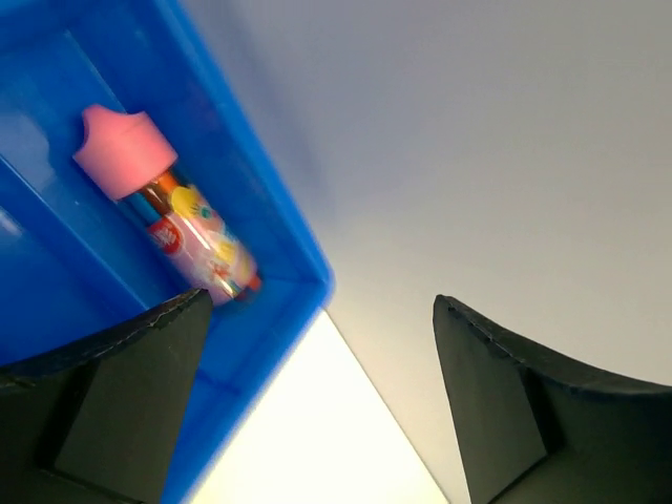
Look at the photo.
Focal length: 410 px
Depth check: is point x=125, y=375 in front of the blue tray located at x=285, y=232 from the camera's point of view?
Answer:
Yep
Depth check: is point x=595, y=185 in front of point x=242, y=85 from the camera's point of view?
Answer:
Yep
Depth check: is point x=634, y=279 in front of point x=569, y=478 from the camera's point of view?
Answer:
Nope
Depth check: is point x=275, y=114 in front of point x=573, y=163 from the camera's point of view?
Answer:
Nope
